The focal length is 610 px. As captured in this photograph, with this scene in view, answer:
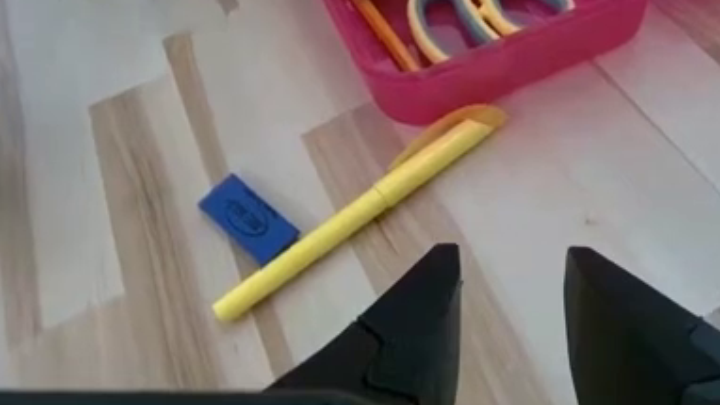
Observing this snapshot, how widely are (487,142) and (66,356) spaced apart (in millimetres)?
183

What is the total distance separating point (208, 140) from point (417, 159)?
0.339 feet

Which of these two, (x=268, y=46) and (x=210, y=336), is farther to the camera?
(x=268, y=46)

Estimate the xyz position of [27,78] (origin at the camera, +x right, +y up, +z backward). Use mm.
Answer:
(-174, 67, -348)

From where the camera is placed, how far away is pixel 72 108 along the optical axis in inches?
12.86

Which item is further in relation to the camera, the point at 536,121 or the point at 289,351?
the point at 536,121

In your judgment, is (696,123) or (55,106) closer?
(696,123)

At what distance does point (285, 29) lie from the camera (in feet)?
1.056

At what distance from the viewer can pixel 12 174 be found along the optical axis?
311mm

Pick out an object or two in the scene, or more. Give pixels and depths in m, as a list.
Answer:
- blue eraser (247, 215): 0.256 m
- yellow pen (357, 208): 0.243 m

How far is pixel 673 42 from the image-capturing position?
25.9 centimetres

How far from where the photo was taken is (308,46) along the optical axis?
0.311 m

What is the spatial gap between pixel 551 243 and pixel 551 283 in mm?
16

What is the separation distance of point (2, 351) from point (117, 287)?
0.046 m

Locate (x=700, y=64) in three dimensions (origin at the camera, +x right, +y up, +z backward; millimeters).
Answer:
(150, 61, -249)

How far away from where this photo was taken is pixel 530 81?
262 millimetres

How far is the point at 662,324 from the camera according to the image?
0.226ft

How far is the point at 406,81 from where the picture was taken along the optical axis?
0.787 feet
